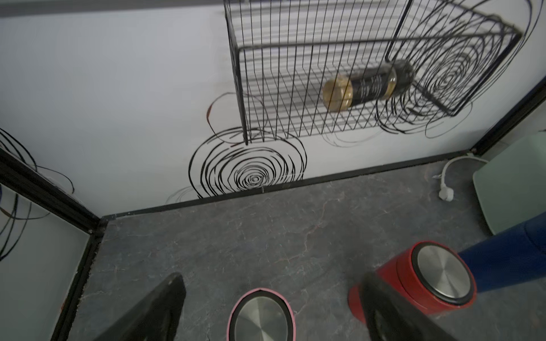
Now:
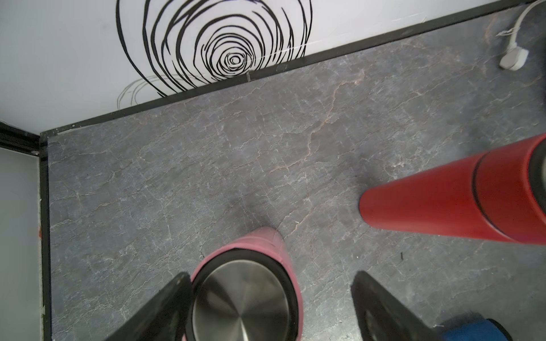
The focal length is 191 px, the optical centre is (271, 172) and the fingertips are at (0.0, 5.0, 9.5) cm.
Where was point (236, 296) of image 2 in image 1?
[258, 320]
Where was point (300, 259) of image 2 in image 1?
out of view
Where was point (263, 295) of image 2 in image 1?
[273, 317]
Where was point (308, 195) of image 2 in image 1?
[304, 286]
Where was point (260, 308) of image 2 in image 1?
[272, 324]
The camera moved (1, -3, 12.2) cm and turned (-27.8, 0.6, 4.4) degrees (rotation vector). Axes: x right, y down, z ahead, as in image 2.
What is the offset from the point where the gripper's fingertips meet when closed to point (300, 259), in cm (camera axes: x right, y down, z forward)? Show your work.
Match in image 1: out of view, so can't triangulate
Depth by eye: about 30.6 cm
Right of the camera: about 4.6 cm
Down from the camera: about 13.2 cm
Offset = (right, down, depth) - fingertips = (4.6, 13.2, 30.6) - (0.0, 5.0, 9.5) = (4.6, 8.2, 21.1) cm
Would the fingertips close on that exact spot? no
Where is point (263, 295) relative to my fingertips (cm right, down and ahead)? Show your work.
Match in image 1: (273, 317)
Lens distortion: small
Without the rotation = (273, 317) rotated by (27.8, -0.6, -4.4) degrees = (277, 203)
Disparity in y = 203 - 295 = -92 px
Pixels from centre = 203 - 172 = 31 px
Depth = (focal length * move down - pixels from centre * move ahead) / disparity = (191 * (-3) - 31 * 12.2) / (-92) = (-573 - 378.2) / (-92) = -951.2 / (-92) = 10.3 cm
Right of the camera: about -0.4 cm
Down from the camera: about 6.2 cm
Offset = (right, down, depth) - fingertips = (-0.4, 6.2, 10.3) - (0.0, 5.0, 9.5) = (-0.4, 1.2, 0.8) cm
Would the fingertips close on that exact spot? maybe
